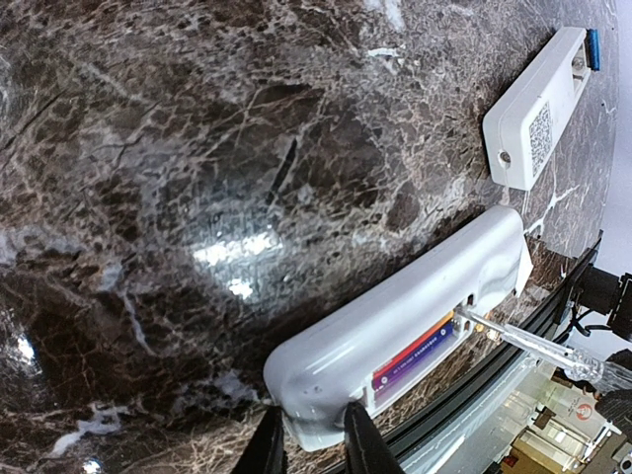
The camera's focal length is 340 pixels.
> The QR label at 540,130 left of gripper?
no
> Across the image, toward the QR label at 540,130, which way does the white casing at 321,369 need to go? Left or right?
right
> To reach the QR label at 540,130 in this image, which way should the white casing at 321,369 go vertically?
up
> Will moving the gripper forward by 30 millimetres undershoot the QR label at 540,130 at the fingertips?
yes
